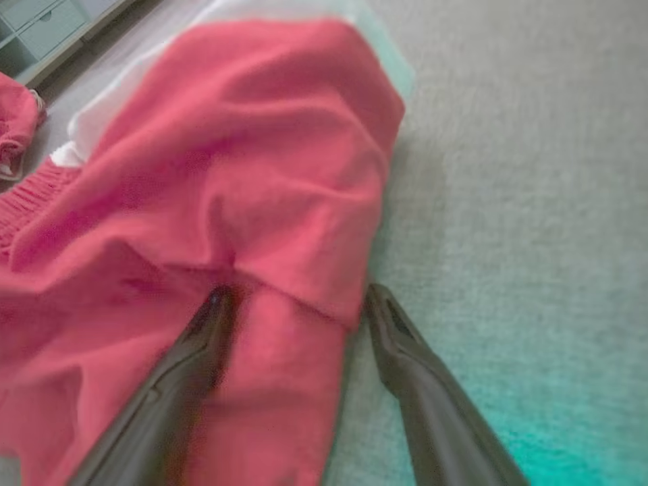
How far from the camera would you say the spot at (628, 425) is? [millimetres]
71 mm
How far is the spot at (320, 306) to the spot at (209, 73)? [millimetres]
68 mm
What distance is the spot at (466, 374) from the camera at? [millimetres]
86 mm
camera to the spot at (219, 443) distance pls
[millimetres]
77 mm
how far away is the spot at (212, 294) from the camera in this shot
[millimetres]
93 mm
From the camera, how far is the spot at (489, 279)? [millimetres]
98 mm
